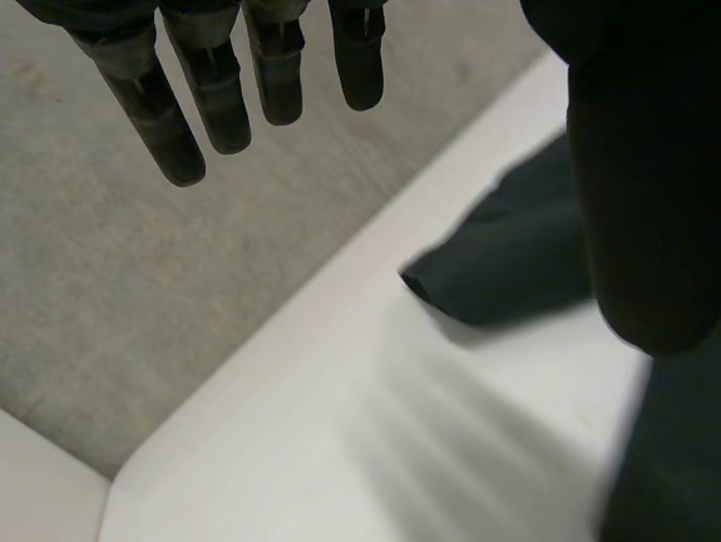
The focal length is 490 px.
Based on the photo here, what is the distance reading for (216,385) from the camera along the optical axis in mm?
659

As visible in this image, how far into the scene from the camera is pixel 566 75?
649 millimetres

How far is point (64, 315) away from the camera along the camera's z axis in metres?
0.627

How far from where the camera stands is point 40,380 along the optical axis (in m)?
0.630

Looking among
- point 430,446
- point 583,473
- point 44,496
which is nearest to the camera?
point 583,473

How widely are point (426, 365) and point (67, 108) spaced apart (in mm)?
526

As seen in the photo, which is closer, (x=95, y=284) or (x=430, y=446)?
(x=430, y=446)

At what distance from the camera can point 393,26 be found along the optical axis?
708 millimetres

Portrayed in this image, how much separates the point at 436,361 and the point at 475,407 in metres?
0.069

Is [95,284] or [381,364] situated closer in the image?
[381,364]

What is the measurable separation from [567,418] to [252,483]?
0.932 ft

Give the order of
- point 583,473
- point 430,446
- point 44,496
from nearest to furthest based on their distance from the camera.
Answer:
point 583,473 < point 430,446 < point 44,496

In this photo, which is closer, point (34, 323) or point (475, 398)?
point (475, 398)

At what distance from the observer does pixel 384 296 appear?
521 mm

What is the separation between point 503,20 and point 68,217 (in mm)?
682

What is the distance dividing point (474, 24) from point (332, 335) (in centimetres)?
53.2

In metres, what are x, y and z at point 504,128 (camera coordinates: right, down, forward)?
(0.191, -0.188, 0.651)

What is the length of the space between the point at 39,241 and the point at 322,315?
0.358 metres

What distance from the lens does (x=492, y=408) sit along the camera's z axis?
0.304 meters

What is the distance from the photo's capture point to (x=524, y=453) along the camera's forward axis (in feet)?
0.855

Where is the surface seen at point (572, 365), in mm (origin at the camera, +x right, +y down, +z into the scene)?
(125, 56, 285)

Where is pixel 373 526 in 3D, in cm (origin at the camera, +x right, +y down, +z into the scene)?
(0.8, 15.7, 29.8)

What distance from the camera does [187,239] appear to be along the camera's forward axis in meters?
0.662
